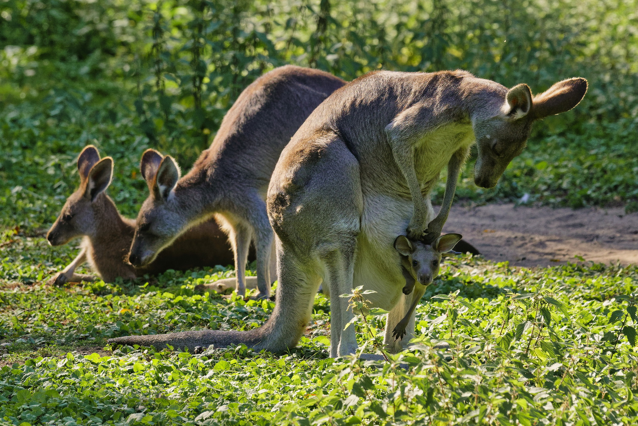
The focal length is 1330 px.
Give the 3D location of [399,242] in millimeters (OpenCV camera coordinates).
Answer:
(493, 180, 8172)

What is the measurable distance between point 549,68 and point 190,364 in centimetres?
1418

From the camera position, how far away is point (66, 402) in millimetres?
6797

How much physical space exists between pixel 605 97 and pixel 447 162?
46.0ft

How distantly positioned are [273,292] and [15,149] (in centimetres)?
791

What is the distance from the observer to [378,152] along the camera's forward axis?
27.4ft

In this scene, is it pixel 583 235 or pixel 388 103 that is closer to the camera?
pixel 388 103

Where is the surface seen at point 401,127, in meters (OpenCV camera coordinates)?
(0.49, -0.51, 7.97)

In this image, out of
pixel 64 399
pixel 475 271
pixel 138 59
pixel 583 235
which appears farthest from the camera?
pixel 138 59

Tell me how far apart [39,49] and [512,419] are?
23.7 meters

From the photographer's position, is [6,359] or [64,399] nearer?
[64,399]

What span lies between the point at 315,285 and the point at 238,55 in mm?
8206

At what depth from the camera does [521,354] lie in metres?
6.42

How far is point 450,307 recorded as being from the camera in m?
6.97

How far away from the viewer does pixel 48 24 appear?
28516 mm

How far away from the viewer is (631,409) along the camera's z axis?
5.45 meters

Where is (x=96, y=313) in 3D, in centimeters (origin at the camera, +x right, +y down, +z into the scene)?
(-179, 81, 1071)

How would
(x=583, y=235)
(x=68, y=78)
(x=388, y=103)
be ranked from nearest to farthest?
(x=388, y=103), (x=583, y=235), (x=68, y=78)

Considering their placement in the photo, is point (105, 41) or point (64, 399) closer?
point (64, 399)

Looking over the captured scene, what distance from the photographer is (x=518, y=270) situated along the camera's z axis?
40.9 feet

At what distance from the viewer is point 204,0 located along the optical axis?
16.9 meters

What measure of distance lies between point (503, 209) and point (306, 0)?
3.90 metres

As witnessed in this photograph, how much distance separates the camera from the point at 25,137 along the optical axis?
19.6m
